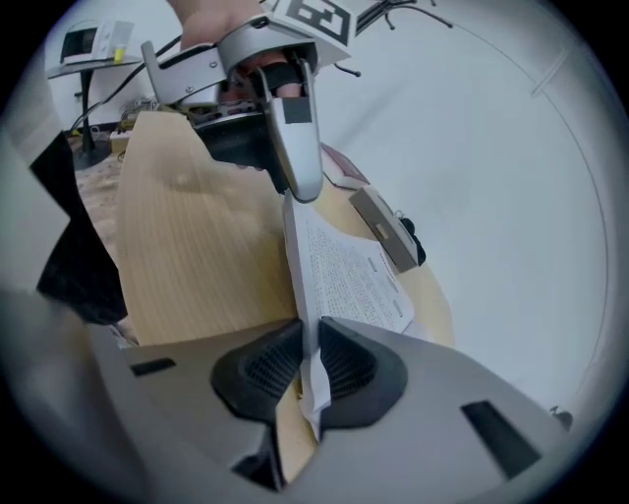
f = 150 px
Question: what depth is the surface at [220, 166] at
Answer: roughly 6.2 inches

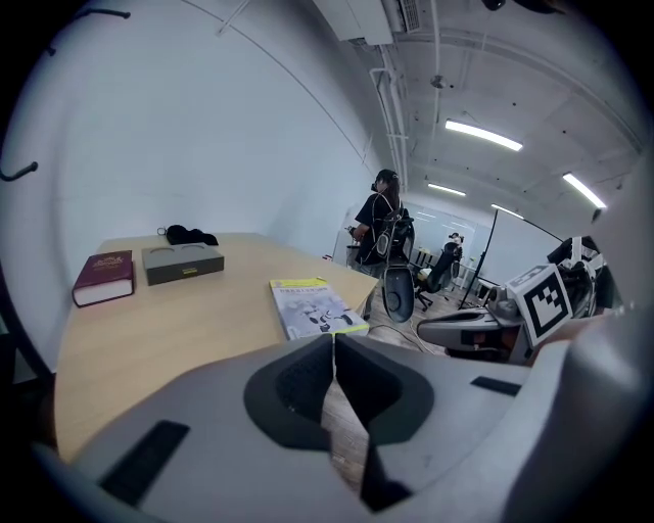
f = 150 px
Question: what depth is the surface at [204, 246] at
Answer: roughly 19.1 inches

